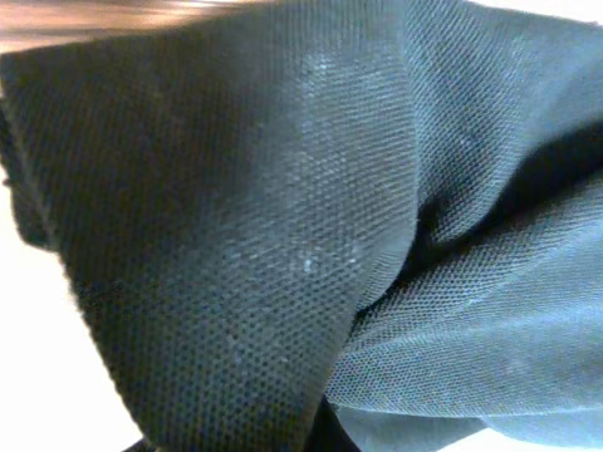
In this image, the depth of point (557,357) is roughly 135 millimetres.
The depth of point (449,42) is 90 millimetres.
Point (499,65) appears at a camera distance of 94 millimetres.
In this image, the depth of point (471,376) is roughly 125 millimetres.
